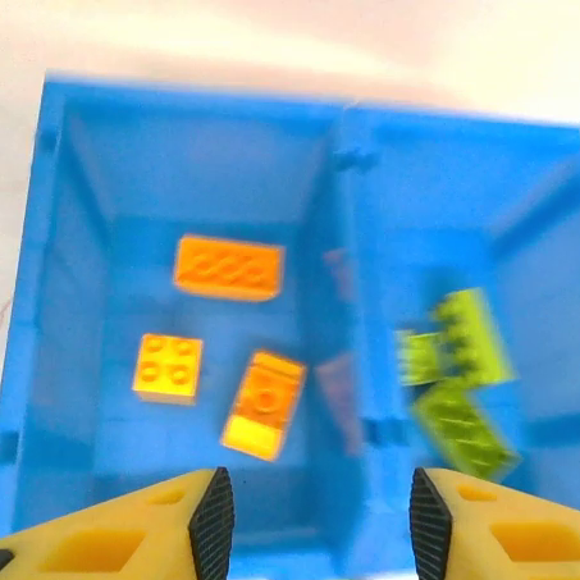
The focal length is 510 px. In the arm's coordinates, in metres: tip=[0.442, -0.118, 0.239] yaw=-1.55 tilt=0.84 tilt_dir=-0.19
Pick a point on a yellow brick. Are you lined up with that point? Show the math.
Yellow brick: at (168, 364)
Where the gripper would land if it went straight down: (238, 497)
Offset right in the picture ≈ -0.044 m
Offset up in the picture ≈ 0.069 m
Picture right, in the arm's axes = (cos(yaw), sin(yaw)) = (cos(-1.55), sin(-1.55)) = (0.021, -1.000)
Picture up, in the arm's axes = (-sin(yaw), cos(yaw)) = (1.000, 0.021)
Move = offset right × picture right + offset up × picture up = -0.044 × (0.021, -1.000) + 0.069 × (1.000, 0.021) = (0.068, 0.045) m
New position = tip + move = (0.442, -0.118) + (0.068, 0.045) = (0.510, -0.073) m
Distance to move = √(0.068² + 0.045²) = 0.082 m
Lined up (within 0.02 m)? 0.082 ≥ 0.02, so no
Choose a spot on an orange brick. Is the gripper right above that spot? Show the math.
Orange brick: at (214, 268)
Where the gripper would land if it went straight down: (238, 497)
Offset right in the picture ≈ -0.023 m
Offset up in the picture ≈ 0.136 m
Picture right, in the arm's axes = (cos(yaw), sin(yaw)) = (cos(-1.55), sin(-1.55)) = (0.021, -1.000)
Picture up, in the arm's axes = (-sin(yaw), cos(yaw)) = (1.000, 0.021)
Move = offset right × picture right + offset up × picture up = -0.023 × (0.021, -1.000) + 0.136 × (1.000, 0.021) = (0.136, 0.026) m
New position = tip + move = (0.442, -0.118) + (0.136, 0.026) = (0.578, -0.092) m
Distance to move = √(0.136² + 0.026²) = 0.138 m
Lined up (within 0.02 m)? 0.138 ≥ 0.02, so no
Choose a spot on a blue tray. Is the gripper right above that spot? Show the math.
Blue tray: at (396, 208)
Where the gripper would land if it went straight down: (238, 497)
Offset right in the picture ≈ 0.097 m
Offset up in the picture ≈ 0.187 m
Picture right, in the arm's axes = (cos(yaw), sin(yaw)) = (cos(-1.55), sin(-1.55)) = (0.021, -1.000)
Picture up, in the arm's axes = (-sin(yaw), cos(yaw)) = (1.000, 0.021)
Move = offset right × picture right + offset up × picture up = 0.097 × (0.021, -1.000) + 0.187 × (1.000, 0.021) = (0.189, -0.093) m
New position = tip + move = (0.442, -0.118) + (0.189, -0.093) = (0.631, -0.211) m
Distance to move = √(0.189² + (-0.093)²) = 0.211 m
Lined up (within 0.02 m)? 0.211 ≥ 0.02, so no
